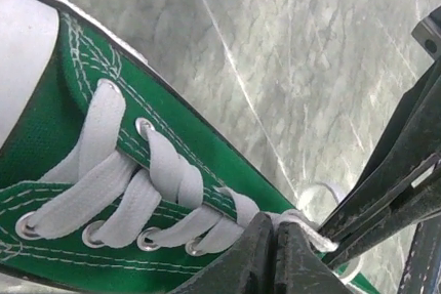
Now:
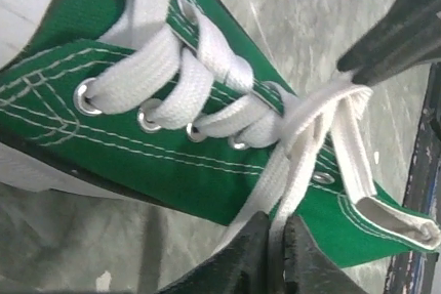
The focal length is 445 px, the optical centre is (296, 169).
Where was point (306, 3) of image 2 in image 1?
[301, 63]
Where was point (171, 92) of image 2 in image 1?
[114, 214]
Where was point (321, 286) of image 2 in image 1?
on the gripper
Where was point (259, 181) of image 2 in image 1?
hidden
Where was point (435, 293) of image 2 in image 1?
out of view
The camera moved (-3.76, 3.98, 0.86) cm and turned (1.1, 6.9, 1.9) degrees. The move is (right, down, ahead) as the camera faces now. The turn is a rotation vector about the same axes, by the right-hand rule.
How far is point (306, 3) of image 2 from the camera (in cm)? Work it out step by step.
Match in image 1: (301, 63)
Lens distortion: small
Without the rotation = (301, 63) rotated by (-1.1, -6.9, -1.9) degrees = (244, 72)
Disparity in y = 72 - 3 = 69 px
Pixels from centre = 72 - 169 = -97 px
Depth = (focal length * move down - pixels from centre * move ahead) / disparity = (445 * 3.98 - (-97) * 0.86) / 69 = (1771.1 - (-83.42)) / 69 = 1854.52 / 69 = 26.9 cm
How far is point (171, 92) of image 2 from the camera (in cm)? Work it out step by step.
Match in image 1: (114, 214)
Lens distortion: small
Without the rotation = (114, 214) rotated by (-1.1, -6.9, -1.9) degrees = (49, 233)
Disparity in y = 233 - 92 = 141 px
Pixels from centre = 233 - 169 = 64 px
Depth = (focal length * move down - pixels from centre * move ahead) / disparity = (445 * 3.98 - 64 * 0.86) / 141 = (1771.1 - 55.04) / 141 = 1716.06 / 141 = 12.2 cm
